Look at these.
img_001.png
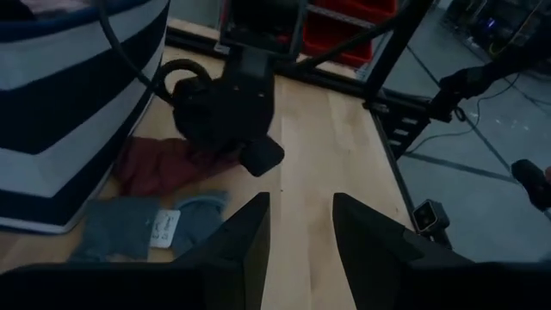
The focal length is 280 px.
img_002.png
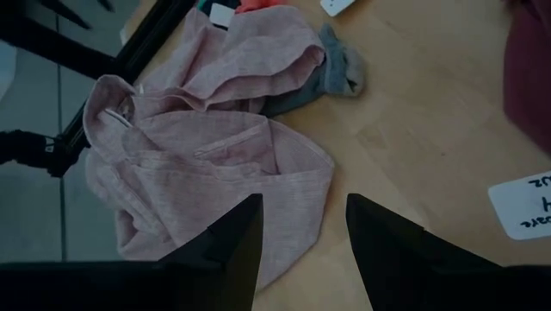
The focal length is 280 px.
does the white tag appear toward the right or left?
right
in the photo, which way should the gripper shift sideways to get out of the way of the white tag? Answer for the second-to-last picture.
right
